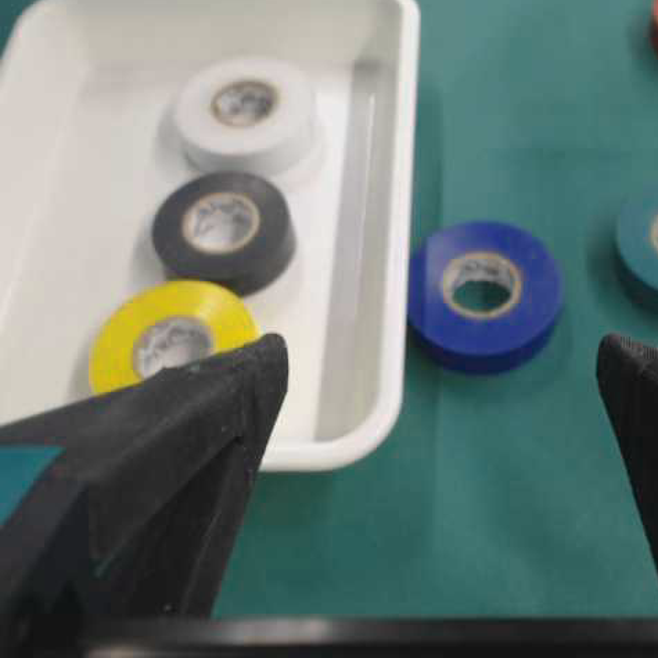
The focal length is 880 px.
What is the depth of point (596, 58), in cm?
50.7
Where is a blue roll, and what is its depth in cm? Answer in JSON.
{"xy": [468, 340], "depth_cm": 38.9}
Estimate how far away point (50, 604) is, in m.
0.088
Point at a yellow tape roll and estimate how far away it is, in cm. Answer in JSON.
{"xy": [173, 324], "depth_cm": 40.2}
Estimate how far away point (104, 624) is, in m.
0.094
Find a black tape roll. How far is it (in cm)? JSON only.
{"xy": [223, 232], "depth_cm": 44.6}
